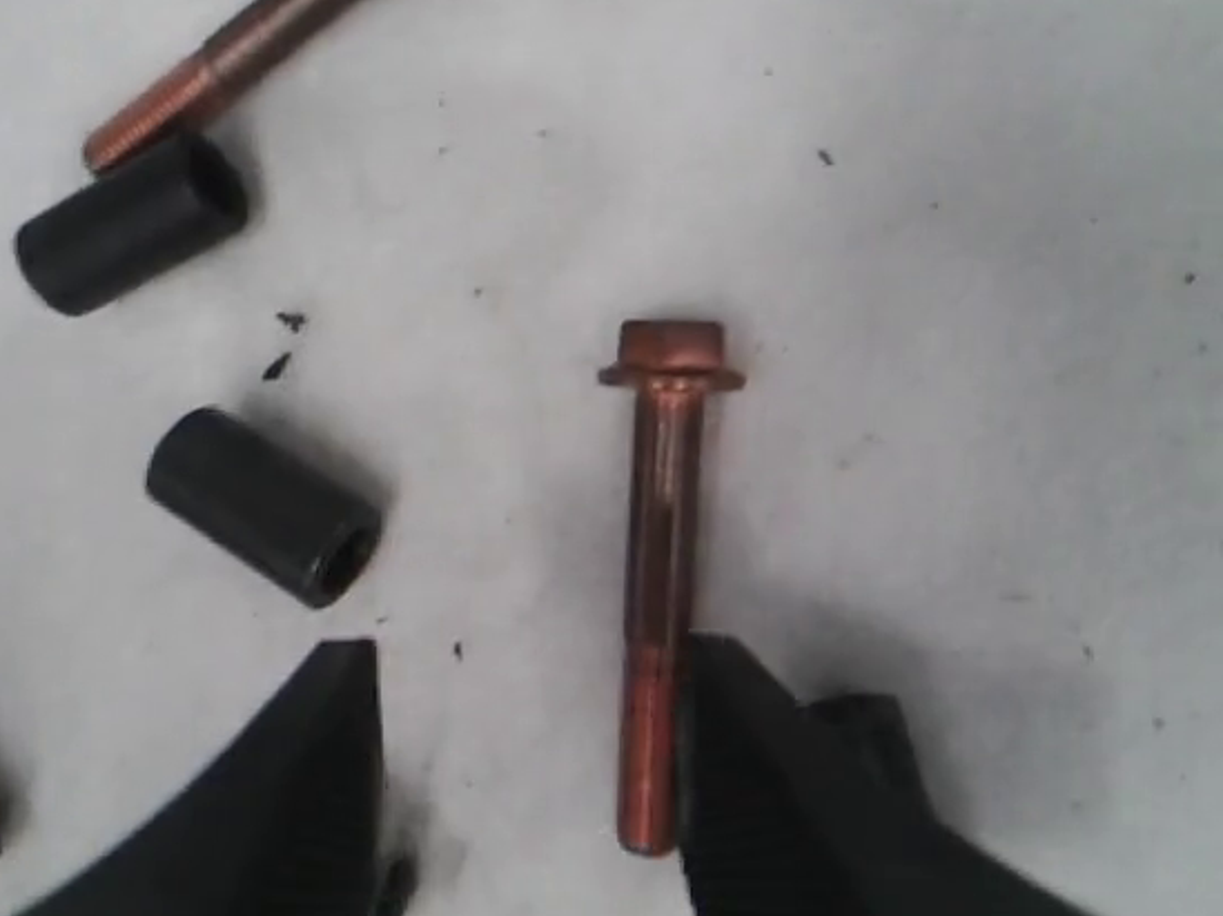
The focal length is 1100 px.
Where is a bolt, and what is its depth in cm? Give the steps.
Pixel: (664, 580)
Endpoints: (671, 319), (671, 852)
Size in the image = 852 - 319 = 533 px
Physical size ≈ 7.6 cm
Depth = focal length × physical size / size in the image = 1100 × 7.6 / 533 = 15.7 cm
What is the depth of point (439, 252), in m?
0.18
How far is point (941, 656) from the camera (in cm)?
15.2
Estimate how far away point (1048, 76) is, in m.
0.15
